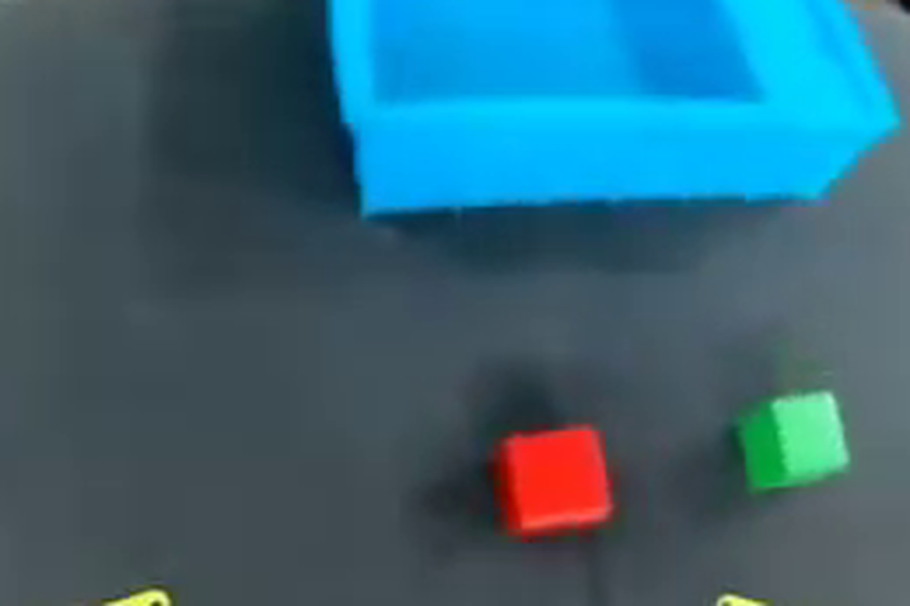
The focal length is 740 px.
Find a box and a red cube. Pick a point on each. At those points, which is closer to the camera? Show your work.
Box: at (582, 33), depth ≈ 34.6 cm
Red cube: at (554, 481), depth ≈ 23.8 cm
Compare the depths: 23.8 < 34.6
Closer: red cube
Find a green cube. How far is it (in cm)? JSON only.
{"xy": [792, 439], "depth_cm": 25.2}
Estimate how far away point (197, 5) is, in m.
0.335
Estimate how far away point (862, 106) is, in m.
0.272
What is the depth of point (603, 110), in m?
0.248
